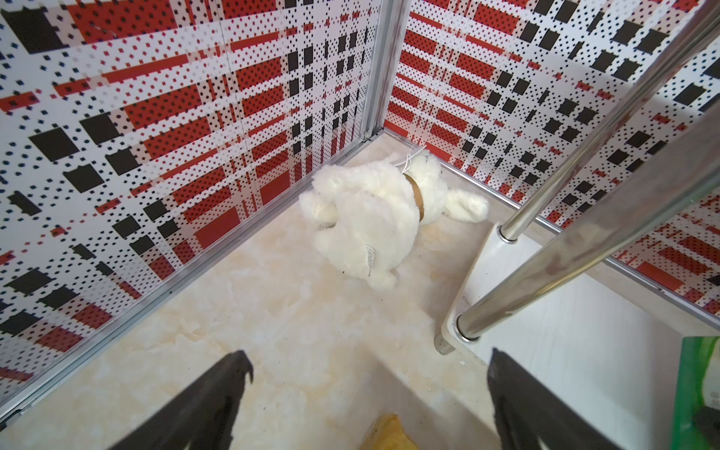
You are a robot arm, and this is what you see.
gripper axis vs the fluffy white plush toy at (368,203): inside 2 inches? True or false? -> true
So how far away from us is the fluffy white plush toy in this picture? Roughly is fine. -> about 11 inches
